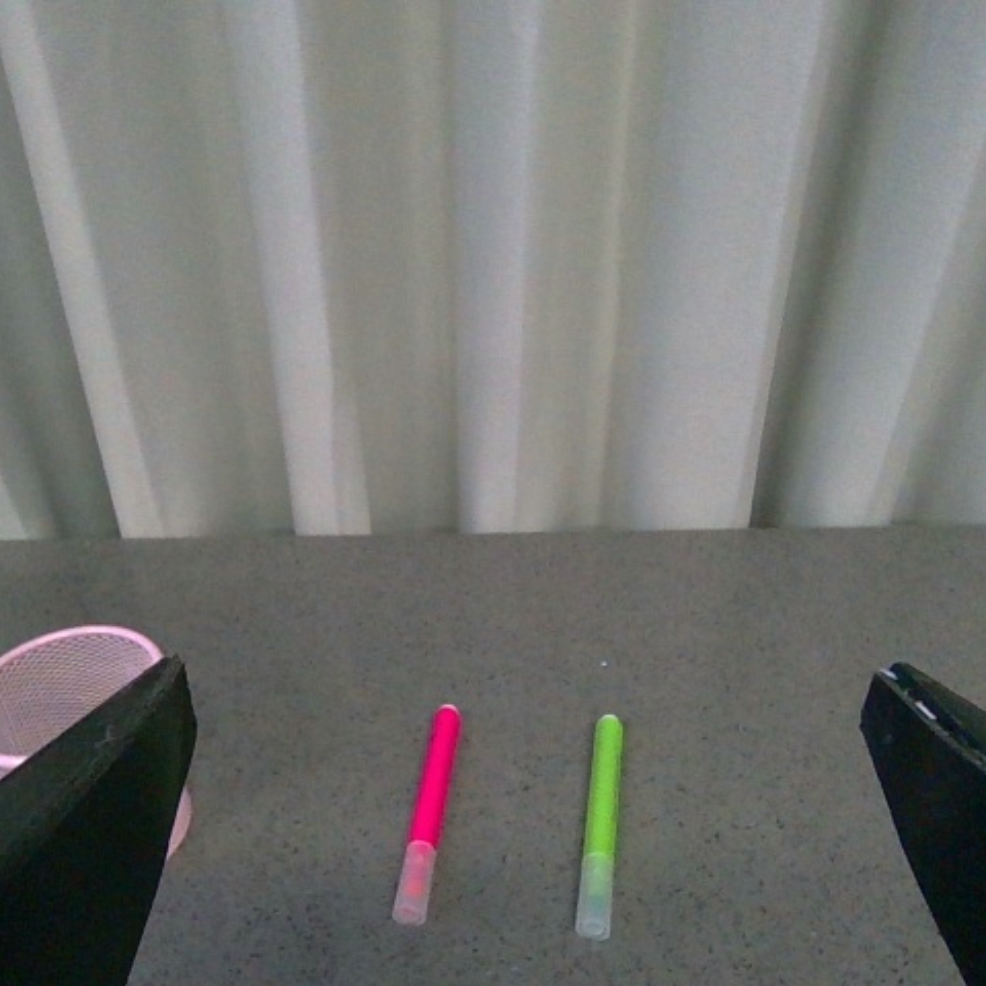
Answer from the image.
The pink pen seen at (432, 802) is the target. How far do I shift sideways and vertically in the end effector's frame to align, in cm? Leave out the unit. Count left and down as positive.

1.7, 27.7

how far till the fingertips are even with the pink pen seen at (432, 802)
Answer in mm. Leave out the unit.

214

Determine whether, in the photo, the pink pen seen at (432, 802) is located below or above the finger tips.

below

